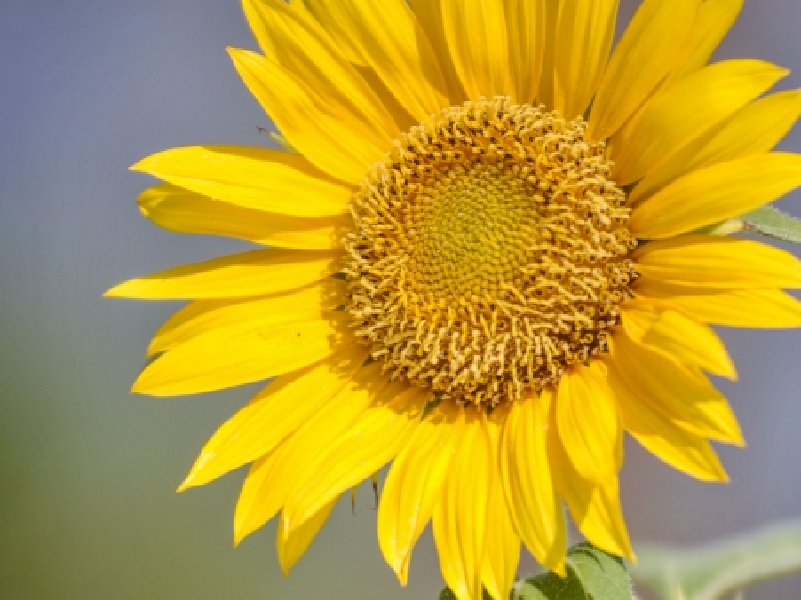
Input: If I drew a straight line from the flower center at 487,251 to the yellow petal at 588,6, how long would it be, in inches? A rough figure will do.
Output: 2 in
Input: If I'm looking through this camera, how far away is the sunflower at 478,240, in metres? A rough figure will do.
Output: 0.44 m
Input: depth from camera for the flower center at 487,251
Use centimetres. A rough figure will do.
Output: 44 cm
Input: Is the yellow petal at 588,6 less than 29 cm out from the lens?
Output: no
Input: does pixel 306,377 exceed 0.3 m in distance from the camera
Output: yes
